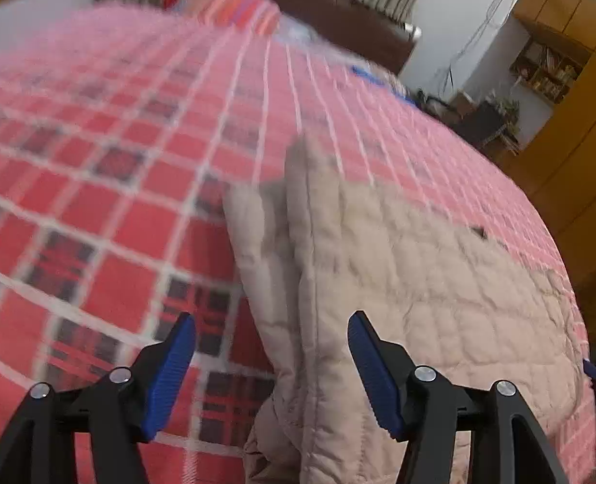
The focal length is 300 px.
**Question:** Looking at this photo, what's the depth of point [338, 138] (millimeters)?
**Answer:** 379

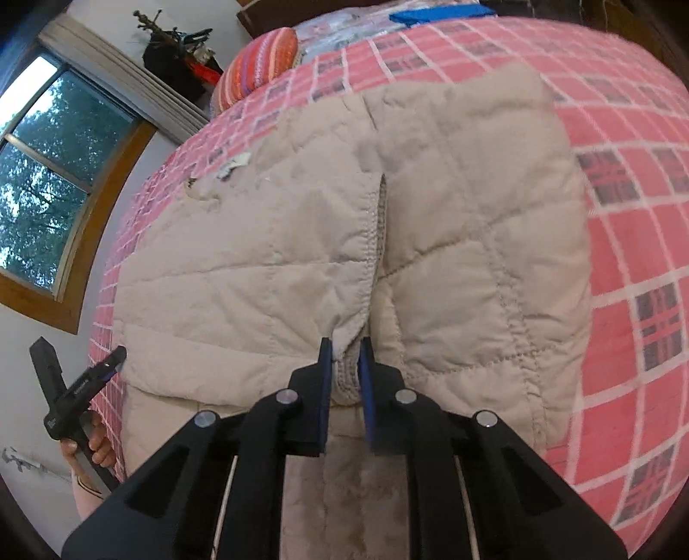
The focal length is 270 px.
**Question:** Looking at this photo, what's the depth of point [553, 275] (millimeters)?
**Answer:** 79

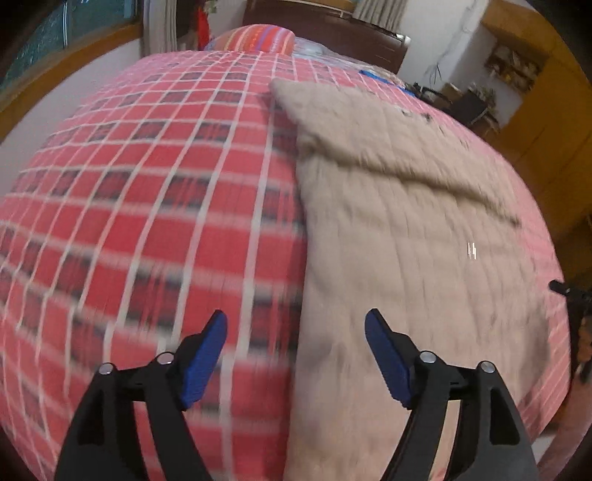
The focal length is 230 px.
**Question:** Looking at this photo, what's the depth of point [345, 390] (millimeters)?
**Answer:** 128

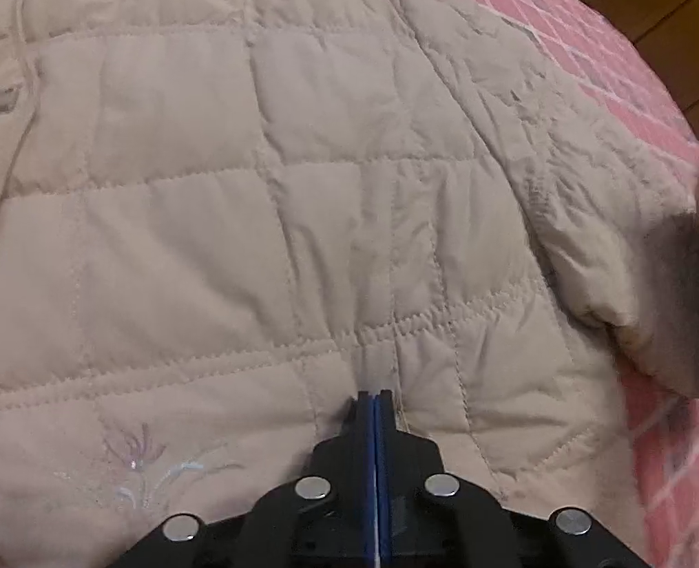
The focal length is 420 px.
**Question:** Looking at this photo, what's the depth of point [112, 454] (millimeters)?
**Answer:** 83

